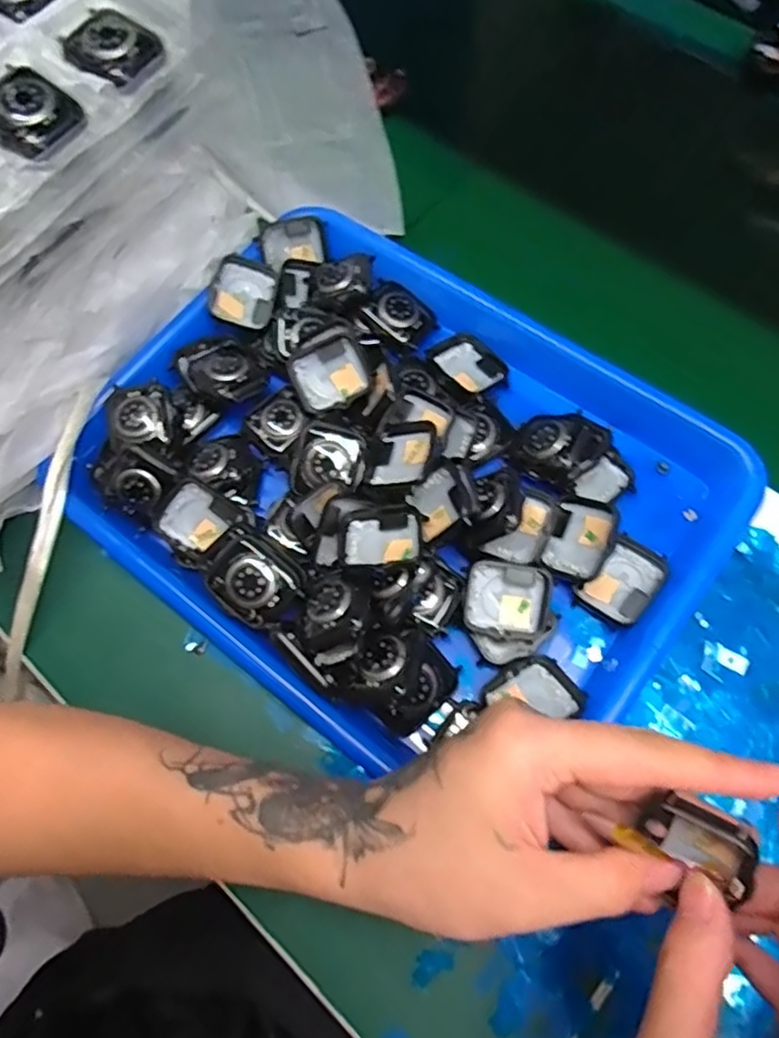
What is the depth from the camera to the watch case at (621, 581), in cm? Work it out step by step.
Edges: (646, 549), (599, 615)
Actual size across the line of sight ≈ 4.2 cm
Size in pixels = √((646 − 599)² + (615 − 549)²) = 81 px
Focal length ≈ 650 px
Distance = focal length × actual size ÷ size in pixels = 650 × 4.2 ÷ 81 = 33.7 cm
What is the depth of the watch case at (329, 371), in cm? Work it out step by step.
Edges: (294, 390), (364, 355)
Actual size across the line of sight ≈ 4.5 cm
Size in pixels = √((364 − 294)² + (390 − 355)²) = 78 px
Distance = focal length × actual size ÷ size in pixels = 650 × 4.5 ÷ 78 = 37.5 cm
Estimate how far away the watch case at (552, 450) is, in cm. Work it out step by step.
Edges: (508, 447), (611, 447)
Actual size across the line of sight ≈ 5.6 cm
Size in pixels = 611 − 508 = 103 px
Distance = focal length × actual size ÷ size in pixels = 650 × 5.6 ÷ 103 = 35.3 cm
